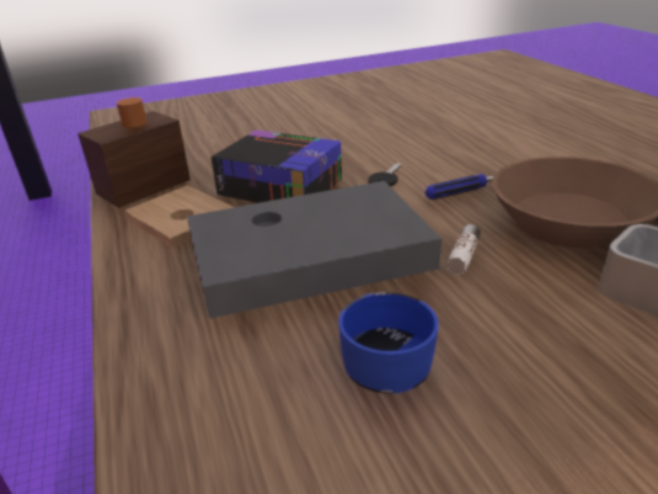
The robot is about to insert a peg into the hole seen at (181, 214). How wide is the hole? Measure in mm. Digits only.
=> 20
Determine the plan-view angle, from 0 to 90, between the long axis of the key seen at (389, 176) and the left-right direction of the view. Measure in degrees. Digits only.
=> 61
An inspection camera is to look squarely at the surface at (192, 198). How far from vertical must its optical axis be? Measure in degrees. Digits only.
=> 0
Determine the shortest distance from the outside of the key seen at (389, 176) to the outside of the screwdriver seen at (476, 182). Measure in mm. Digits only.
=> 37
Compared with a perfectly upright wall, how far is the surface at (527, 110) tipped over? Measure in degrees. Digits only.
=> 90
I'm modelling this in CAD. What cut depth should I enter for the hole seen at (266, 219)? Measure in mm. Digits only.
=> 8
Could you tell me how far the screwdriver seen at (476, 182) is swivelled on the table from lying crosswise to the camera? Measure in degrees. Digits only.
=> 22
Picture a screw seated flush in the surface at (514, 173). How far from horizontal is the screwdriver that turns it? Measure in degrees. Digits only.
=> 33
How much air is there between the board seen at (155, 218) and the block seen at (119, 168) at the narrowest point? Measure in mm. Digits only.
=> 26
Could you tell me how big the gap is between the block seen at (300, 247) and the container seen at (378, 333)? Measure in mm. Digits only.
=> 51
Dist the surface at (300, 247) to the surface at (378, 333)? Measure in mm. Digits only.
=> 89
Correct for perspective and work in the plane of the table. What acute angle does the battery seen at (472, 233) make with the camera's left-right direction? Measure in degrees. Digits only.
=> 66
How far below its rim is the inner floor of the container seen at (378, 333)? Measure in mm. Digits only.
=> 24
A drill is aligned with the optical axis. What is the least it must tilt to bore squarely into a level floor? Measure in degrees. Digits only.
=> 59
